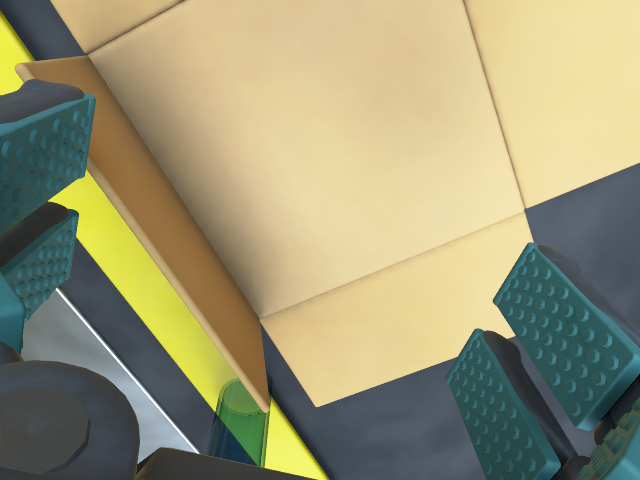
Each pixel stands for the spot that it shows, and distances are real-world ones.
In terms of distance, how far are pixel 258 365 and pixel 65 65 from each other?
0.120 meters

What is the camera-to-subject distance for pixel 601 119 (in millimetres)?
188

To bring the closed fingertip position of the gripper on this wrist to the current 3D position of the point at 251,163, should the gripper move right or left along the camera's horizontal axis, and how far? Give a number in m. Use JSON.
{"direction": "left", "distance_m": 0.021}

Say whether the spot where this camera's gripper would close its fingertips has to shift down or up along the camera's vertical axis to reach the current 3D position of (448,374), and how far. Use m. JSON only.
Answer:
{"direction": "down", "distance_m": 0.036}

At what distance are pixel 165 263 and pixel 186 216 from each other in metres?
0.051

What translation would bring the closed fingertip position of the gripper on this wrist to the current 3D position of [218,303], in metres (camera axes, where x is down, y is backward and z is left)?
(0.018, -0.045, 0.031)

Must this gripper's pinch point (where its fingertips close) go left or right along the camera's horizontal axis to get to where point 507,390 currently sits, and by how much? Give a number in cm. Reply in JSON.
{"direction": "right", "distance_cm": 5.3}

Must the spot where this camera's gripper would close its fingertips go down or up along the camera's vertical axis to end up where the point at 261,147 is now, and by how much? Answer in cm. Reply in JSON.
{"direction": "up", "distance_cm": 4.1}

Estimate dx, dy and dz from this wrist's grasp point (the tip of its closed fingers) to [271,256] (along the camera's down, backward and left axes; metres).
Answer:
(0.002, -0.081, 0.015)

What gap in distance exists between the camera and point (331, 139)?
0.187 m

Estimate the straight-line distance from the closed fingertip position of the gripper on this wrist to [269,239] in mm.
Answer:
79

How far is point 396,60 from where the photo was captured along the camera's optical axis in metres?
0.175

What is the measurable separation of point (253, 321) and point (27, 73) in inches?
5.04

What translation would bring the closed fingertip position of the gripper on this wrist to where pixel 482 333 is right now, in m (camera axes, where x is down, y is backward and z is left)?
(0.022, -0.010, -0.053)

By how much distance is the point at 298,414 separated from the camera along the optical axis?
0.855ft

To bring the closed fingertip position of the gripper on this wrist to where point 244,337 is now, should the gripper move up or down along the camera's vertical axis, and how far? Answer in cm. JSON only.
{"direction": "down", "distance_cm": 3.3}

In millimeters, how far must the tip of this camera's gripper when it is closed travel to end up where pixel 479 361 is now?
58

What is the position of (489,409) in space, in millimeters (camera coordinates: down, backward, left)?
(44, -124, -44)

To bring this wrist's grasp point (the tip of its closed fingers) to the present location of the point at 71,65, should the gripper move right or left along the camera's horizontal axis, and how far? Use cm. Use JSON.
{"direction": "left", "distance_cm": 7.1}

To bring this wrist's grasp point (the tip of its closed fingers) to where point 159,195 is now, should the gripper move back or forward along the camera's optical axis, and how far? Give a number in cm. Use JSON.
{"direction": "forward", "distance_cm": 4.1}
